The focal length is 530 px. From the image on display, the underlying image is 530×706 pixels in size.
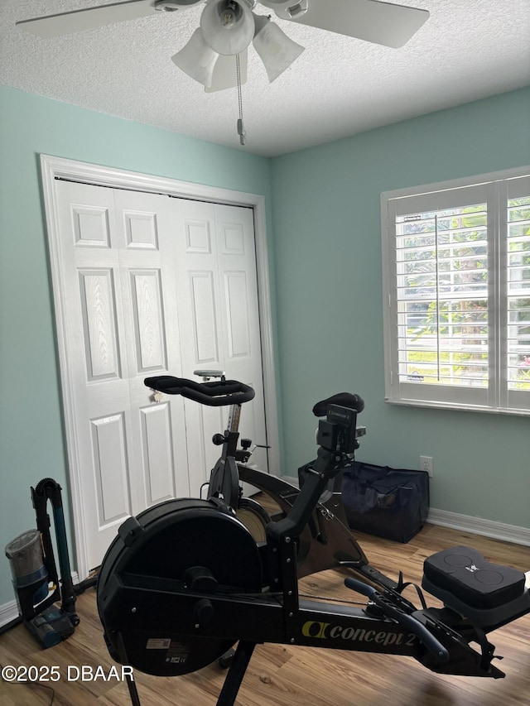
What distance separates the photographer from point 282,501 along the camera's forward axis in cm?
255

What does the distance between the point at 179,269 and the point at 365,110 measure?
1.44 meters

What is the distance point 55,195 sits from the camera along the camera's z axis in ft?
8.74

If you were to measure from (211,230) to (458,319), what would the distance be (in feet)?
5.52

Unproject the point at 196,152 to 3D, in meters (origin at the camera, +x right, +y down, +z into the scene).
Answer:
(-0.44, -1.28, 3.41)

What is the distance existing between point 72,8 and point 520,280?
2436mm

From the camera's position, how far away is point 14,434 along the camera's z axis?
8.28 feet

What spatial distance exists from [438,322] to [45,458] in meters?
2.31

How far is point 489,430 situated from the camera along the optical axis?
121 inches

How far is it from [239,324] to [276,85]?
1649 millimetres

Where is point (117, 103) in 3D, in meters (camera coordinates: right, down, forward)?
(-0.76, -1.28, 2.74)

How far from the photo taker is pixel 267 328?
13.1ft

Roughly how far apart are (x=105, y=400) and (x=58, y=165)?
4.05ft

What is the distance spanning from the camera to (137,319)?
10.2 feet

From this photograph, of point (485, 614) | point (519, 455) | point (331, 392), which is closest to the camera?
point (485, 614)

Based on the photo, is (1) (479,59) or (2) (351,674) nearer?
(2) (351,674)

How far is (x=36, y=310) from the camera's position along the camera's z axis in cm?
260

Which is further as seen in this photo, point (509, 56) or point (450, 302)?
point (450, 302)

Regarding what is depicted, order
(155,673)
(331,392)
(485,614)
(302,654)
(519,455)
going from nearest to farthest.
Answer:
(155,673) → (485,614) → (302,654) → (519,455) → (331,392)

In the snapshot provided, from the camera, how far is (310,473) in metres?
1.60

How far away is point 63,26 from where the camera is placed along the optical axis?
1.40m

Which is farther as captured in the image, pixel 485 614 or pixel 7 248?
pixel 7 248

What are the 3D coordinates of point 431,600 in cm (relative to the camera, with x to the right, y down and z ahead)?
(78, 116, 249)
